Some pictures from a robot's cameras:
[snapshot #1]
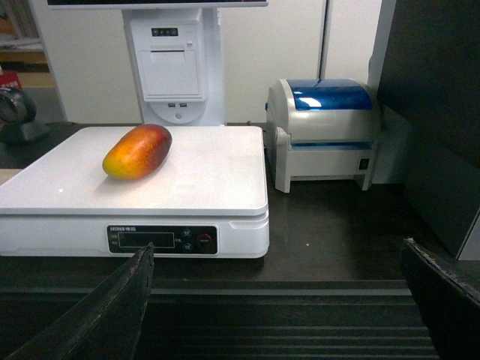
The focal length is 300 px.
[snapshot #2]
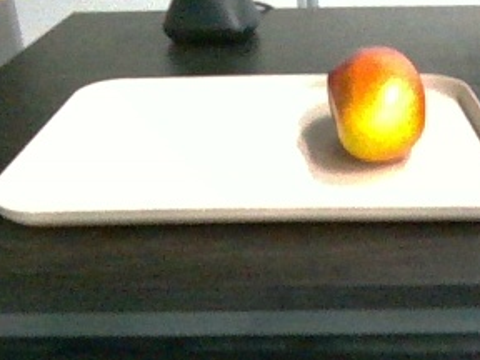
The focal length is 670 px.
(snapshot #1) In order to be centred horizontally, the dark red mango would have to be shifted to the right.
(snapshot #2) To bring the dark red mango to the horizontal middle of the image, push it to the left.
